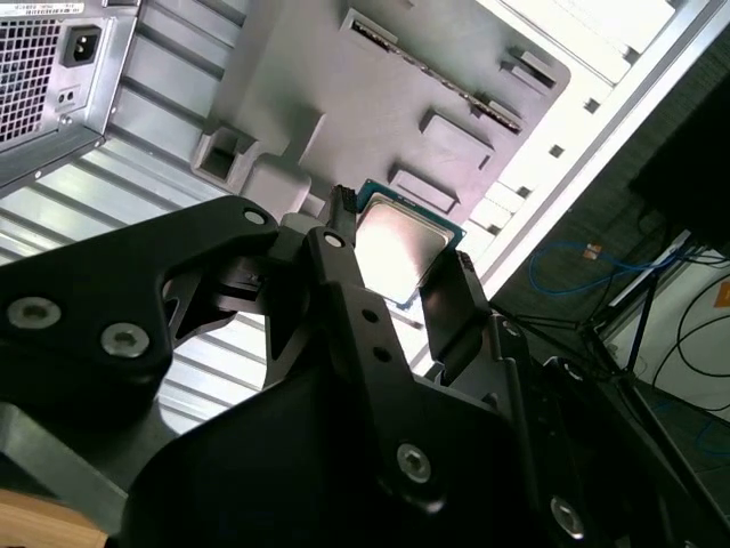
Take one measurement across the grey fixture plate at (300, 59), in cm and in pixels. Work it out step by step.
Real size ≈ 23.1 cm
Edges: (228, 69), (537, 123)
Size in pixels = sqrt((537 - 228)^2 + (123 - 69)^2) = 314 px
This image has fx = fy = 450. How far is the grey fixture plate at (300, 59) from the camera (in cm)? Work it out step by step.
Distance from the camera = focal length * real size / size in pixels = 450 * 23.1 / 314 = 33.1 cm
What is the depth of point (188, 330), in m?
0.100
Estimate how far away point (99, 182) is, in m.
0.371
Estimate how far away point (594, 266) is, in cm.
139.0
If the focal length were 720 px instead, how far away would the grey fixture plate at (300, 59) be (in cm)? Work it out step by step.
Distance from the camera = focal length * real size / size in pixels = 720 * 23.1 / 314 = 53.0 cm
